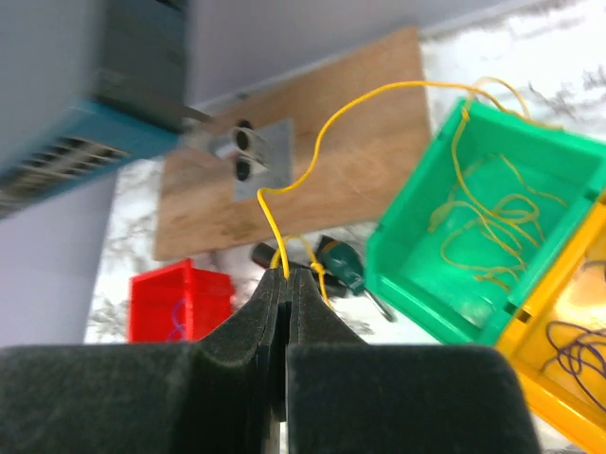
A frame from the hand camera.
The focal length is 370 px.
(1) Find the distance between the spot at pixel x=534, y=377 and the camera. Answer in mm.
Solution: That's 263 mm.
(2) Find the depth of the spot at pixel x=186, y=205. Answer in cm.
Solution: Approximately 56.8 cm.
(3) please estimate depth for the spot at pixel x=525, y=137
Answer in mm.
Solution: Roughly 272 mm from the viewpoint.
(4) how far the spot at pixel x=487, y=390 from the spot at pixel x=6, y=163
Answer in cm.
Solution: Estimated: 22.8 cm.
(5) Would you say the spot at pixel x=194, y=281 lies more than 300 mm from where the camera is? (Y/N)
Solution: Y
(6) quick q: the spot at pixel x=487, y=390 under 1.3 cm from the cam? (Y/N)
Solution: N
